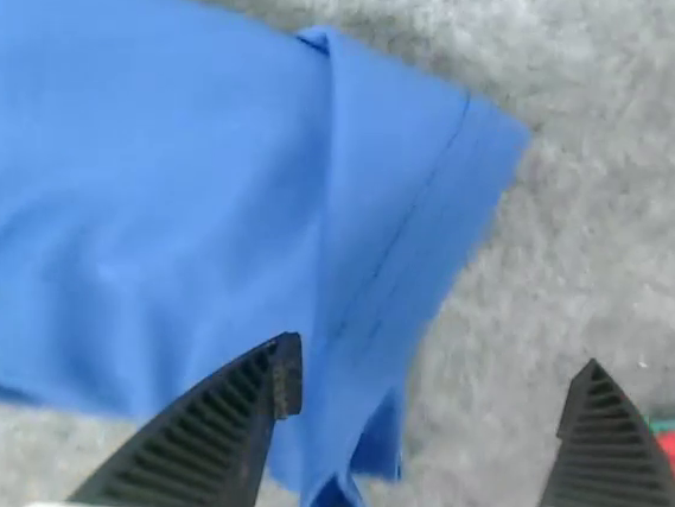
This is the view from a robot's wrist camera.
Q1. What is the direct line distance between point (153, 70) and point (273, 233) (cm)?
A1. approximately 6cm

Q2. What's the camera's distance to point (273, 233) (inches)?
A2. approximately 7in

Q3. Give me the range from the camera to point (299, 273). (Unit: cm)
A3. approximately 17cm

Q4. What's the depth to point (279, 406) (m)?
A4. approximately 0.12m

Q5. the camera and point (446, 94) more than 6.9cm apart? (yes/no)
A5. yes

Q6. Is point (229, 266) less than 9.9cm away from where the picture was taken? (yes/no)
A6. no

